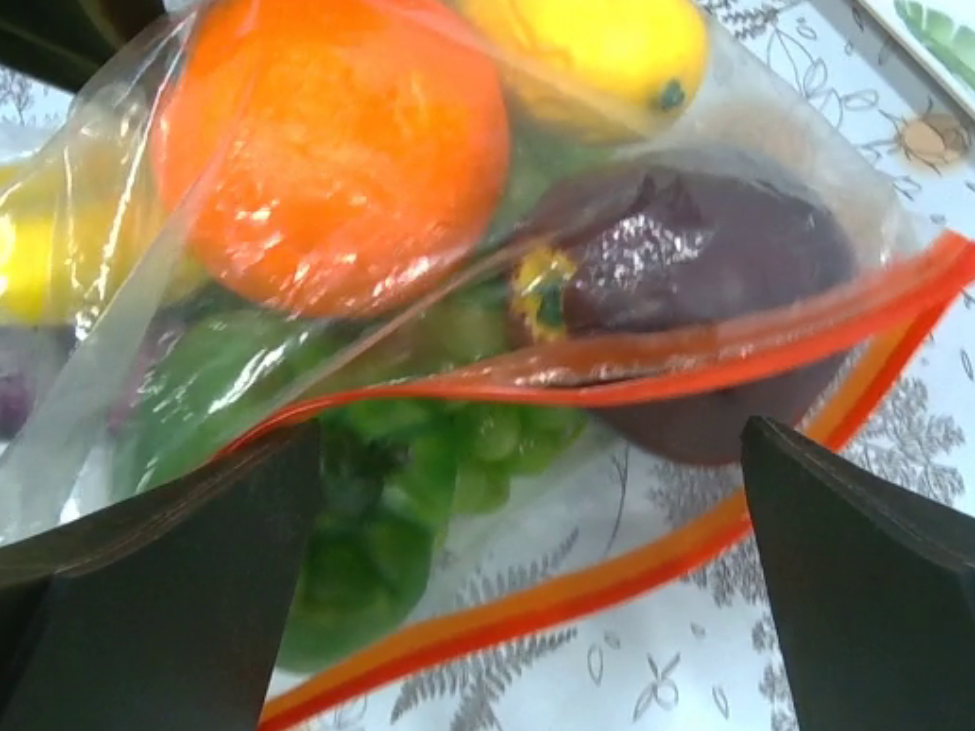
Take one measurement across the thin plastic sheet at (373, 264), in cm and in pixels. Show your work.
Real size ≈ 18.1 cm
Endpoints: (195, 5), (604, 600)
Size in the image = √((604 − 195)² + (600 − 5)²) = 722 px
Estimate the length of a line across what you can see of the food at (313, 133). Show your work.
Real size ≈ 6.9 cm
Endpoints: (177, 77), (493, 209)
Size in the image = √((493 − 177)² + (209 − 77)²) = 342 px
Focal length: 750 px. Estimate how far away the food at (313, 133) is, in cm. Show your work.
Distance = focal length × real size ÷ size in the image = 750 × 6.9 ÷ 342 = 15.1 cm
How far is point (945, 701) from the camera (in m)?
0.074
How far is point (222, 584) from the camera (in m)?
0.102
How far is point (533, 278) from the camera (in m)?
0.151
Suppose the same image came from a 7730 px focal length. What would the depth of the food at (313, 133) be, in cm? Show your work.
Distance = focal length × real size ÷ size in the image = 7730 × 6.9 ÷ 342 = 156.0 cm
